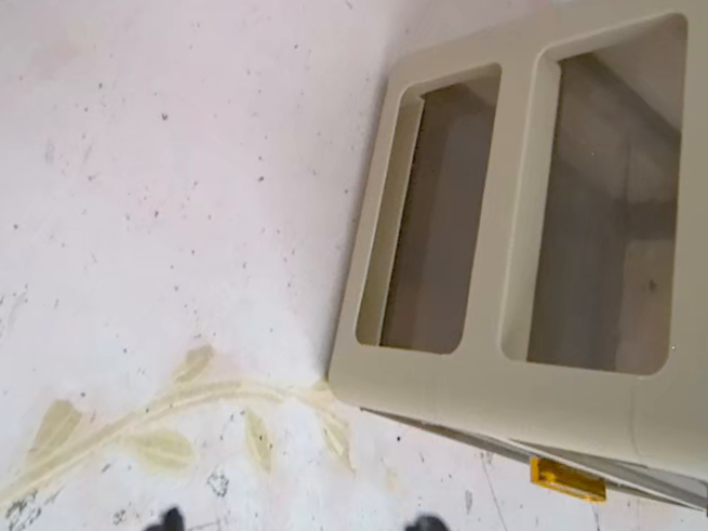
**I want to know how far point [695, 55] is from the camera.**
Its depth is about 0.245 metres.

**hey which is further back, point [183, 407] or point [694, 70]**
The farther one is point [183, 407].

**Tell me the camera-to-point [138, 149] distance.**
Estimated at 0.270 metres.

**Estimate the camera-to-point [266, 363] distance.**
0.310 metres or so.

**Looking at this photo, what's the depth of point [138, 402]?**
I'd estimate 0.271 metres.

